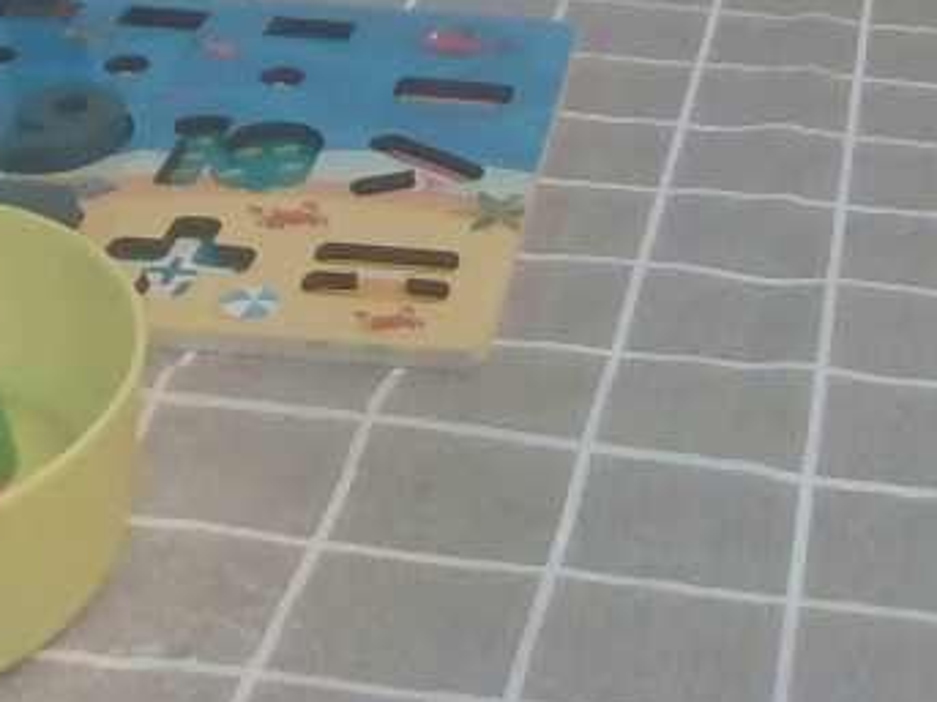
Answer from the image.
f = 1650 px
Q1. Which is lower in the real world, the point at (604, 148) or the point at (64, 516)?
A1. point at (604, 148)

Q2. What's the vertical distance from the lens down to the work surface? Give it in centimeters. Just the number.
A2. 22.0

